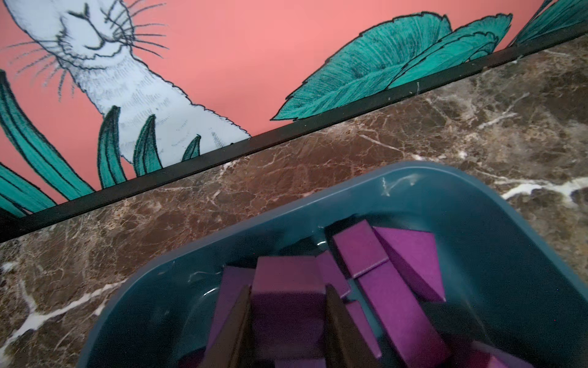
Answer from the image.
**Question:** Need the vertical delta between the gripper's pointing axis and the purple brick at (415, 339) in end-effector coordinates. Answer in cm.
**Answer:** Moving 5.7 centimetres down aligns it.

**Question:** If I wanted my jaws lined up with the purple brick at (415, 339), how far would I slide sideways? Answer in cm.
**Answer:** Roughly 8.1 centimetres to the right.

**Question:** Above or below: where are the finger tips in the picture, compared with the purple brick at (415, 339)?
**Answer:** In the picture, the finger tips are above the purple brick at (415, 339).

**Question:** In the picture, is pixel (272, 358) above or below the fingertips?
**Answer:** In the picture, pixel (272, 358) is below the fingertips.

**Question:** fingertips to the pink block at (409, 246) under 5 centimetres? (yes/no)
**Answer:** no

